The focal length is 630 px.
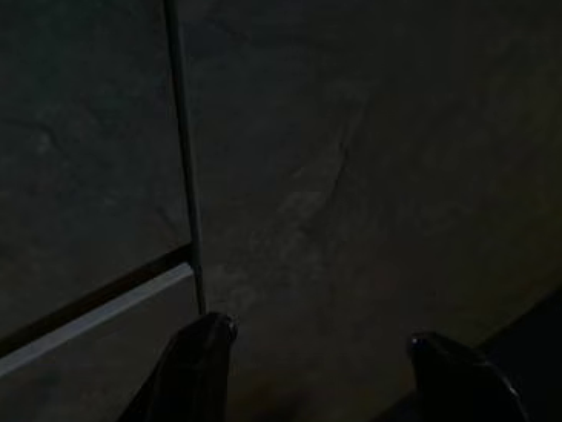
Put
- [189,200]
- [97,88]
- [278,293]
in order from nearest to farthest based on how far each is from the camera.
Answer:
[97,88] < [189,200] < [278,293]

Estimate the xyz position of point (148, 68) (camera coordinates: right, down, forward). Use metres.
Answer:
(-0.035, -0.037, 0.167)

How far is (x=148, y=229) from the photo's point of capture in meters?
0.21

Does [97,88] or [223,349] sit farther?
[97,88]

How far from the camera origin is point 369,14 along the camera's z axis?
0.21 metres

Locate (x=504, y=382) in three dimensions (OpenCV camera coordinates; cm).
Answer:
(3.0, 2.3, 8.2)

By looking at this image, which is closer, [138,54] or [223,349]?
[223,349]

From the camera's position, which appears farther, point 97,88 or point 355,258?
point 355,258

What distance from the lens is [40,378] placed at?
22.8 centimetres

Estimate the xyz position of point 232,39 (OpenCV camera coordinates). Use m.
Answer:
(-0.013, -0.048, 0.177)

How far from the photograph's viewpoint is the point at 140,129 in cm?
17.9

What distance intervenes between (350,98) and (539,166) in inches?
9.07

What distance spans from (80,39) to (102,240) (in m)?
0.07

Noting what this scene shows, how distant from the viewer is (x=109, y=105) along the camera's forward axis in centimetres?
16.7

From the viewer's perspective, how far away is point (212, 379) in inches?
3.62

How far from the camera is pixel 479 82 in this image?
281 millimetres

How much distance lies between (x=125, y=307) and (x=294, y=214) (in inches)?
3.10

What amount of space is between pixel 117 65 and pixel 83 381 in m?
0.14

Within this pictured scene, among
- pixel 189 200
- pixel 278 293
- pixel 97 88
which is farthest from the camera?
pixel 278 293

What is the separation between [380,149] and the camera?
268mm

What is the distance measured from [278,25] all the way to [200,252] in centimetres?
9.4

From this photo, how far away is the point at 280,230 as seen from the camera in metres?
0.26

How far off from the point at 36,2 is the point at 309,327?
0.855ft
